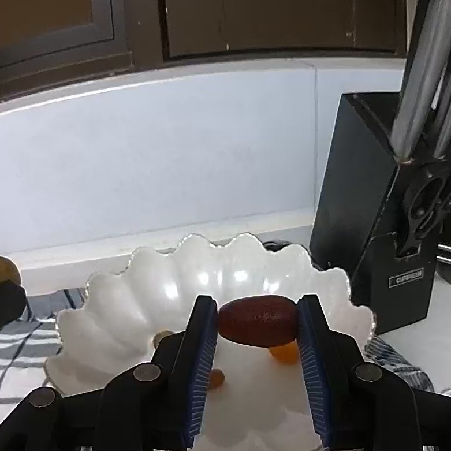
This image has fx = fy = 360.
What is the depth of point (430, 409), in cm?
6.4
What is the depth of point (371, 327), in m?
0.274
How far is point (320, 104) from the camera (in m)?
0.424
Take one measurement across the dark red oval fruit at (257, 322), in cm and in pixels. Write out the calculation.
True size ~ 1.8 cm
Edge pixels: (257, 296), (257, 346)
Apparent size = 346 - 296 = 50 px
